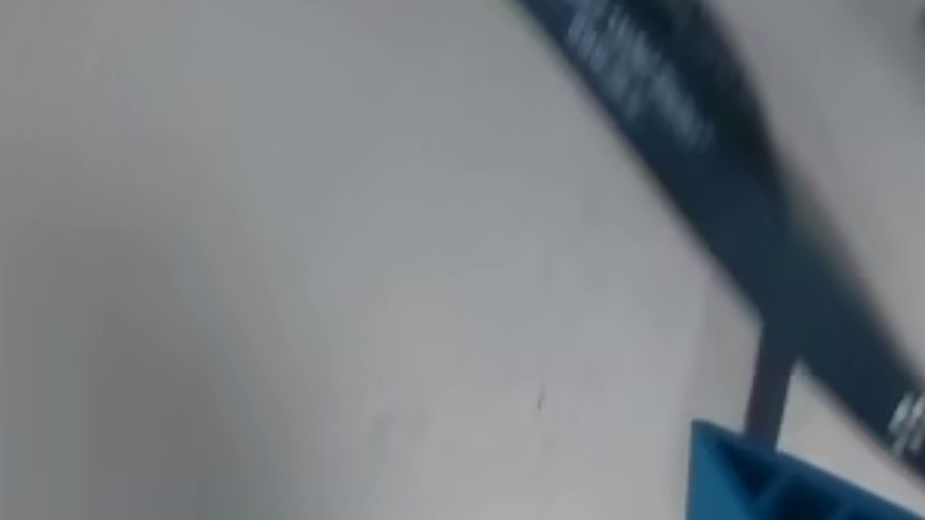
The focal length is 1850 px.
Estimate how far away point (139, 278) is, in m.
0.440
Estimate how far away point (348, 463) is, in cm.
45.9
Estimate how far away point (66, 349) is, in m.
0.447
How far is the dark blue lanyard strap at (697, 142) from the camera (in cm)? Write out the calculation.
Physical size ≈ 2.8 cm
Edge pixels: (653, 174), (758, 99)
Size in pixels = √((758 - 653)² + (174 - 99)²) = 129 px
Distance from the camera = focal length · physical size / size in pixels = 1850 · 2.8 / 129 = 40.2 cm
